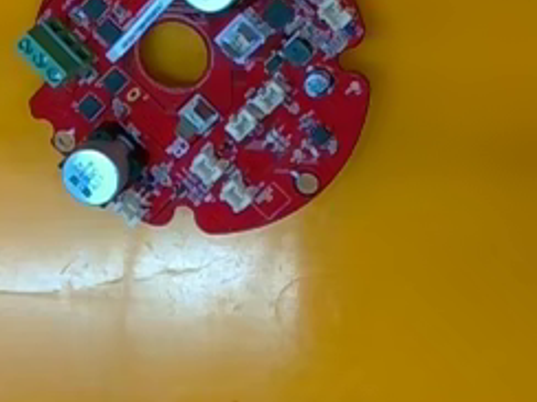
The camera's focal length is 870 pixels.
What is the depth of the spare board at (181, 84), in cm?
22.8
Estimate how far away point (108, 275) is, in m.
0.272
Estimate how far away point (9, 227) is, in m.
0.265
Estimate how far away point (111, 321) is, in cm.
28.0
